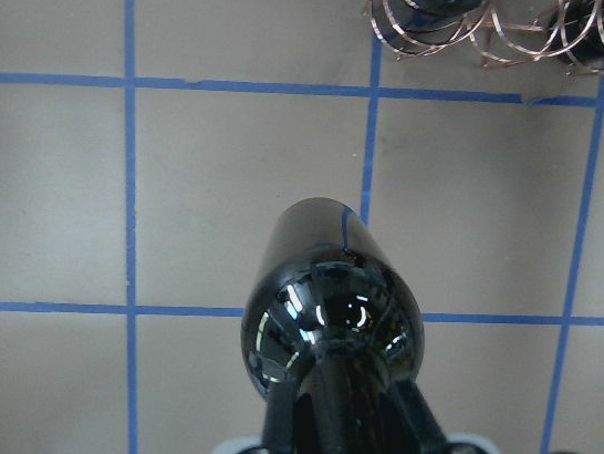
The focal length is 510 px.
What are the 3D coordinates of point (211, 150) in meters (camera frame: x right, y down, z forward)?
(-0.092, -0.079, 0.523)

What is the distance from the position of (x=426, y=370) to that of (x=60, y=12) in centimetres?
53.3

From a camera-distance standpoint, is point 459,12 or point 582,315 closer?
point 459,12

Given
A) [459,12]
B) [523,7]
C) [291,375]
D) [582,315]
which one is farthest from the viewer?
[582,315]

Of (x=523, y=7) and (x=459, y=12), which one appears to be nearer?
(x=459, y=12)

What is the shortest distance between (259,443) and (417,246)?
45.0 cm

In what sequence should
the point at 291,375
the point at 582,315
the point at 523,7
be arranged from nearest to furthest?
the point at 291,375
the point at 523,7
the point at 582,315

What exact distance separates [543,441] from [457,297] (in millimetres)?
214

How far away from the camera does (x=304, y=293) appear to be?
0.199 metres

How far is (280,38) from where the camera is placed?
1.647ft

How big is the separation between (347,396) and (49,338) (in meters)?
0.512

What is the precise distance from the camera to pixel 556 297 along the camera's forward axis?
565mm

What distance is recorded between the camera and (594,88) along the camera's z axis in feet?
1.697

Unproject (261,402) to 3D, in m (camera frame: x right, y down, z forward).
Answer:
(-0.046, 0.199, 0.584)

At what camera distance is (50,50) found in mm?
500

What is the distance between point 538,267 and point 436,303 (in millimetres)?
118

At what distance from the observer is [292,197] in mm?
535

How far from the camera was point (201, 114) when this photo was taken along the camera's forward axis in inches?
20.31

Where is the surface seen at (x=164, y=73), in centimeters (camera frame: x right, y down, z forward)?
(-13.6, -15.2, 50.7)

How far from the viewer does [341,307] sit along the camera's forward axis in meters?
0.193

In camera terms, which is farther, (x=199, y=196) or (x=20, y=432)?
(x=20, y=432)

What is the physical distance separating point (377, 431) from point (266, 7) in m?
0.455

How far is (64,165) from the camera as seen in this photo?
0.523 meters
